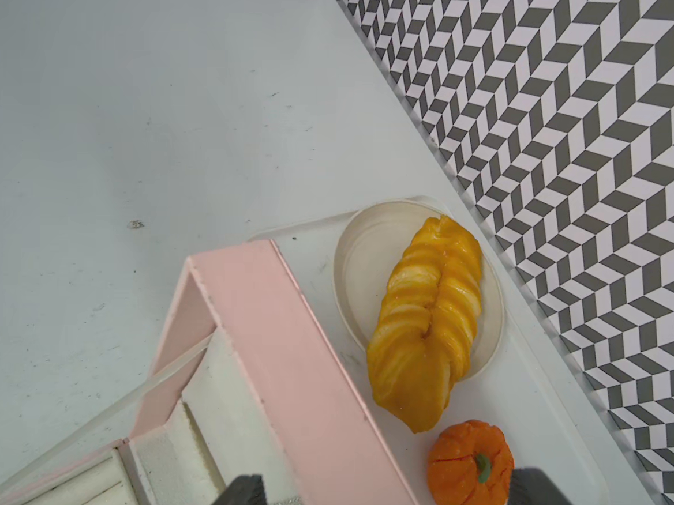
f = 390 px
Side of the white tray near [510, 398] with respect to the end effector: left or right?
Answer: To line up with the white tray near [510, 398], the gripper must shift right.
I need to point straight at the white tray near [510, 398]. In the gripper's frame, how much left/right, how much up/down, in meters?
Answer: To line the gripper up with the white tray near [510, 398] in its own frame, it should move 0.156 meters to the right and 0.221 meters down.
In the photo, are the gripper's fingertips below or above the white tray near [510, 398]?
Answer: The gripper's fingertips appear below the white tray near [510, 398] in the photo.
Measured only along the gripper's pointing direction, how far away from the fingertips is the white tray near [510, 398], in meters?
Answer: The fingertips would draw even with the white tray near [510, 398] after a forward move of 0.253 meters.
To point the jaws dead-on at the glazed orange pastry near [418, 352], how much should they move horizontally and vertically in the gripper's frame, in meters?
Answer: To center the glazed orange pastry near [418, 352] on the tool axis, the gripper moves 0.044 meters to the right and 0.125 meters down.
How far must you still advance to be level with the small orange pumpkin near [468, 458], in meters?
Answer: The gripper's remaining advance to be level with the small orange pumpkin near [468, 458] is 0.164 meters.
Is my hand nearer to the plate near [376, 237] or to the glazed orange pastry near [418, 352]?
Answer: In the comparison of the plate near [376, 237] and the glazed orange pastry near [418, 352], the gripper's nearest is the glazed orange pastry.
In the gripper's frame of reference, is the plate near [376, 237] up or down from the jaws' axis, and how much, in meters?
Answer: The up/down move of the end effector in its own frame that lines it up with the plate near [376, 237] is 0.086 meters down.
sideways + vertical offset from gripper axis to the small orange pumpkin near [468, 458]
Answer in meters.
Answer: To line the gripper up with the small orange pumpkin near [468, 458] in its own frame, it should move 0.086 meters to the right and 0.197 meters down.
